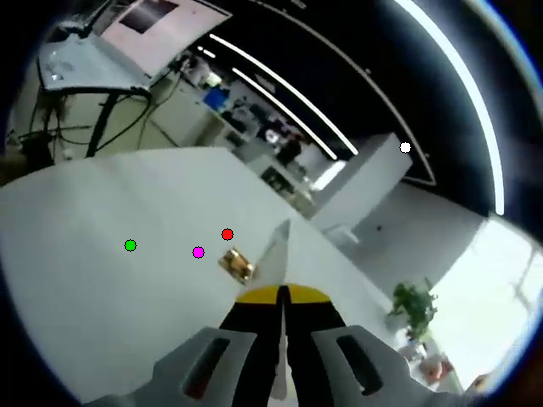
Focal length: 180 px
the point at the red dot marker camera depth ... 0.38 metres
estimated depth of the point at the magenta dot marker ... 0.27 metres
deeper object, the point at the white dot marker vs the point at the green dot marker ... The point at the white dot marker
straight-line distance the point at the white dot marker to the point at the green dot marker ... 3.61 metres
